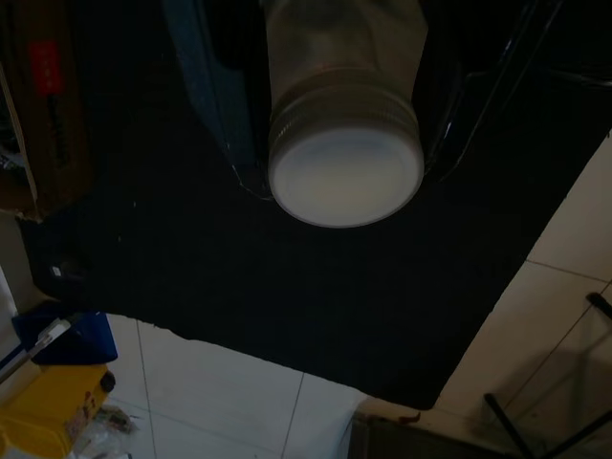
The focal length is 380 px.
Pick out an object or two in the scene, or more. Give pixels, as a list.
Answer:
- black mat [239, 278]
- clear jar [347, 176]

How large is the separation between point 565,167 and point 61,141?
1058 millimetres

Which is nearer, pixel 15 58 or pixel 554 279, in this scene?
pixel 15 58

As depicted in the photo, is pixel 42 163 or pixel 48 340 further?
pixel 48 340

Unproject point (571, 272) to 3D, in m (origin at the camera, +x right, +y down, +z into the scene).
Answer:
(0.597, 0.081, 0.844)

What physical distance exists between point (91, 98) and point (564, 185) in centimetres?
104.5

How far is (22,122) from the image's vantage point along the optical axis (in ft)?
2.35

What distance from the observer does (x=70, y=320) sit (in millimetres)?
1243

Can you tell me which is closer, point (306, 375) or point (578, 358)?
point (578, 358)

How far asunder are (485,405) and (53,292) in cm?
143.7

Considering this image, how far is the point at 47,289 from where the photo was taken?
1.27 metres

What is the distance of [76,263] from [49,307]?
0.27 meters

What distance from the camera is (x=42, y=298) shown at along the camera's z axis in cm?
131.0

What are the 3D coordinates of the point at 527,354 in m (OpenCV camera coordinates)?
(0.575, 0.307, 0.976)

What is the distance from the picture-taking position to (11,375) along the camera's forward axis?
1.29 meters

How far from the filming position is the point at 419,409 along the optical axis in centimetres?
118.1

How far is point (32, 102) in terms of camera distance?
73.1 cm

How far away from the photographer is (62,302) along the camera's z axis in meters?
1.29
